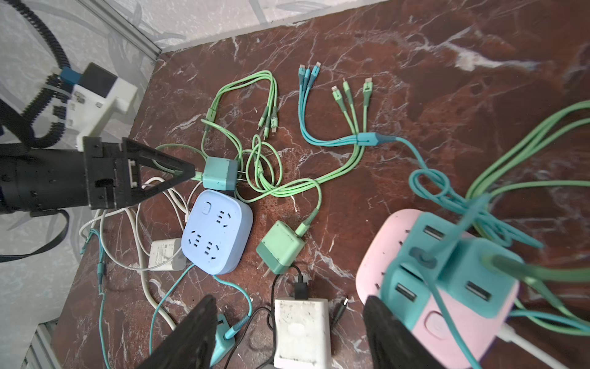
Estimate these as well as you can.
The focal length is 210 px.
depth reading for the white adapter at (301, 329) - 20.4 cm
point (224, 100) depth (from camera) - 39.6 cm
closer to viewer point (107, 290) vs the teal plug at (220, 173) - The teal plug at (220, 173)
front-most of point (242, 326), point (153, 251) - Point (242, 326)
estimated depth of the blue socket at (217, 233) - 28.3 cm
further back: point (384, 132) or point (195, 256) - Point (195, 256)
